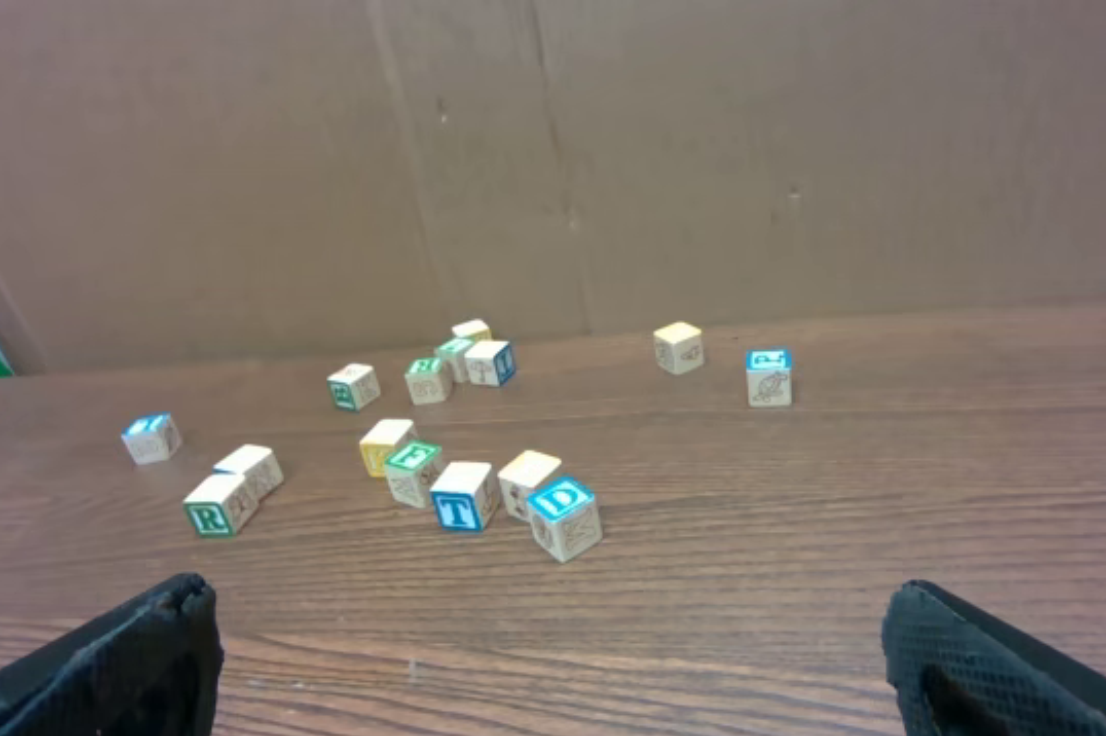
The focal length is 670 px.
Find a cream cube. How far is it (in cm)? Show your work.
Pixel: (535, 465)
Opposite edges: (506, 509), (539, 453)
Span in pixels = √((539 − 506)² + (509 − 453)²) = 65 px
Real span ≈ 4.0 cm
Depth = focal length × real span / span in pixels = 670 × 4.0 / 65 = 41.2 cm
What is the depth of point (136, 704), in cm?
7.8
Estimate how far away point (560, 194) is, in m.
0.604
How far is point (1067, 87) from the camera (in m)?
0.481
